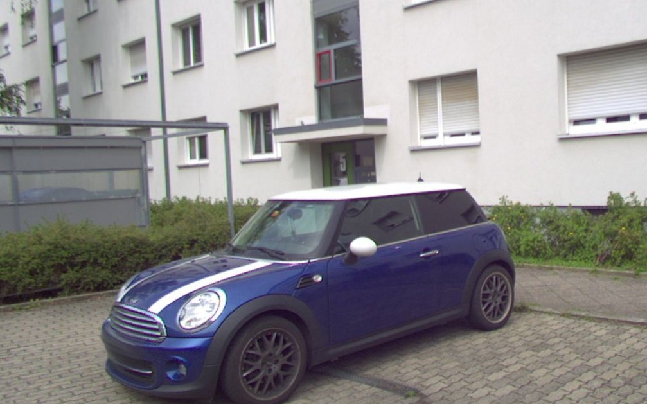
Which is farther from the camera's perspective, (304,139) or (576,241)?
(304,139)

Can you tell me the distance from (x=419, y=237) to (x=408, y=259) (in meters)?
0.30

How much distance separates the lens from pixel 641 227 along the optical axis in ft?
27.0

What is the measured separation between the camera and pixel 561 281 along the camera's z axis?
7.59 m

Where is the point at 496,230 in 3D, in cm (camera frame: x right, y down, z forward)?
(162, 27, 586)

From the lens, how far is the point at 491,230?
5847mm

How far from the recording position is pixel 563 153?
33.2 feet

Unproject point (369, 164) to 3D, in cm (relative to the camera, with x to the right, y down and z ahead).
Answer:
(106, -82, 1431)

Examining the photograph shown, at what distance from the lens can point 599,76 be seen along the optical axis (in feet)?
32.3

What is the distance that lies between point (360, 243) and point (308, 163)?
10.6 meters

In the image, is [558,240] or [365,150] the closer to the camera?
[558,240]

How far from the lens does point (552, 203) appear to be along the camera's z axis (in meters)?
9.42

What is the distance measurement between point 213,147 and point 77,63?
32.2 feet

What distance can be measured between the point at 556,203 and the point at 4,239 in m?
8.30

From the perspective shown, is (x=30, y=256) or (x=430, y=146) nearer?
(x=30, y=256)

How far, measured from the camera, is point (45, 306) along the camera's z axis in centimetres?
874

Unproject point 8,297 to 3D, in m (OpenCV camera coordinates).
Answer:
(-3.95, 1.19, 8.95)

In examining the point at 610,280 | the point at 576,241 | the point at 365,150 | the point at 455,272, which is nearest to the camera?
the point at 455,272

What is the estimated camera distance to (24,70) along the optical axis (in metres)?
29.6

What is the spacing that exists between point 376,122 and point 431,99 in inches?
48.2

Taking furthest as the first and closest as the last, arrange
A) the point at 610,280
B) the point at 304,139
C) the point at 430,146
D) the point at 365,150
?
1. the point at 365,150
2. the point at 304,139
3. the point at 430,146
4. the point at 610,280

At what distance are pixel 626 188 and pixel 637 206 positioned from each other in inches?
19.4

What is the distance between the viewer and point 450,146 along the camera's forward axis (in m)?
11.9
